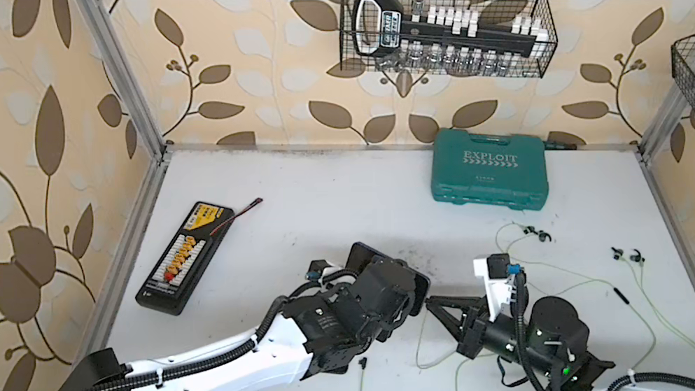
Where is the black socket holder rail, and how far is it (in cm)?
(432, 36), 84.8 cm
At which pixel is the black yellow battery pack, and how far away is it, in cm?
(172, 282), 95.7 cm
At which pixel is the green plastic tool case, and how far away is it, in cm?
(512, 172), 112.7 cm
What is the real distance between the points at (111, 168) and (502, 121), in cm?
86.9
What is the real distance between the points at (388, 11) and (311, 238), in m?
0.474
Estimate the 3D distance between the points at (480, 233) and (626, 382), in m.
0.521
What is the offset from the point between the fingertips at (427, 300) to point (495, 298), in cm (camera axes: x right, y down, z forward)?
8.9, -1.7, -6.9
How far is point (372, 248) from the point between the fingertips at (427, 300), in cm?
12.1
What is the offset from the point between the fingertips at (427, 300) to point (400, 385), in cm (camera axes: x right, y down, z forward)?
-3.8, 16.0, 7.8
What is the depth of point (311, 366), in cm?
55.6
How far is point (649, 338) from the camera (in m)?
0.930
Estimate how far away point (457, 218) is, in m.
1.098
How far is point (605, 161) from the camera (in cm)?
121.0
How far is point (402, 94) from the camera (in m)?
1.164
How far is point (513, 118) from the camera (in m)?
1.202
